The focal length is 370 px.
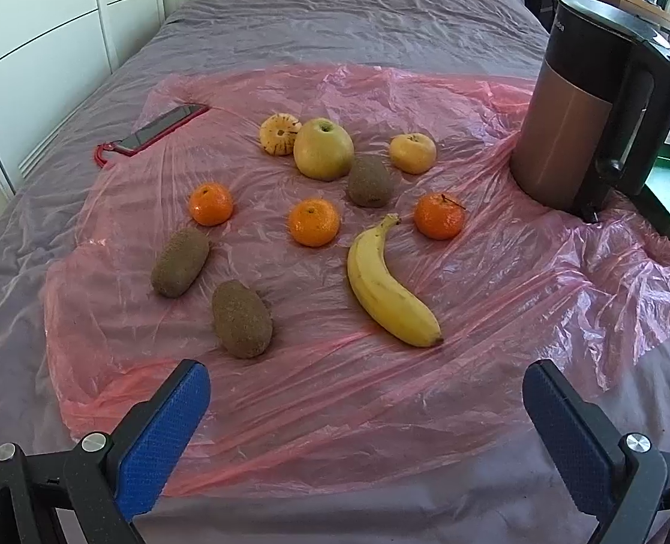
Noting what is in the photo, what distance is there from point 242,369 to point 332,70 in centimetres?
48.6

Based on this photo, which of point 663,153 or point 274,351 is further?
point 663,153

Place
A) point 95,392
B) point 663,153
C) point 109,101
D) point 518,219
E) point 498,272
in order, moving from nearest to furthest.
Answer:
point 95,392 < point 498,272 < point 518,219 < point 663,153 < point 109,101

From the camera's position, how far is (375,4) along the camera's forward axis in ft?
3.53

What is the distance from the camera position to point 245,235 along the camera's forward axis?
342mm

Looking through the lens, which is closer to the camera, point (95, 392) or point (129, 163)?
point (95, 392)

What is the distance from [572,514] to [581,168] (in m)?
0.33

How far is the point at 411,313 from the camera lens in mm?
257

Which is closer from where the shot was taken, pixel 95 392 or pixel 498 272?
pixel 95 392

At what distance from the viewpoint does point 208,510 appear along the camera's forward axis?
0.17m

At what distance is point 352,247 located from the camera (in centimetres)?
30.7

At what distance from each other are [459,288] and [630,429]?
184 millimetres

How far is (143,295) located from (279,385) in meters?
0.15

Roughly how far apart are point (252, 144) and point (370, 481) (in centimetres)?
39.4

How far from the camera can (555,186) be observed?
1.157 ft

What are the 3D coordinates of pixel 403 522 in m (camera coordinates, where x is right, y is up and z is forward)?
(0.036, -0.143, 0.173)

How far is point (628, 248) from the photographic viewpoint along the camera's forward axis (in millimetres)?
298

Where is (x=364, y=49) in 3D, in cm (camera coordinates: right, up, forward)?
(5.6, 47.8, 68.8)

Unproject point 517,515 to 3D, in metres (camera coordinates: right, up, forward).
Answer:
(0.107, -0.151, 0.168)

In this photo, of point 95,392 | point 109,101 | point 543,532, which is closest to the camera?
point 543,532

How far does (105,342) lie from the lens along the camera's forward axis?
0.26m

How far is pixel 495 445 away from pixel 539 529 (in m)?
0.07

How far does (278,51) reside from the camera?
686mm
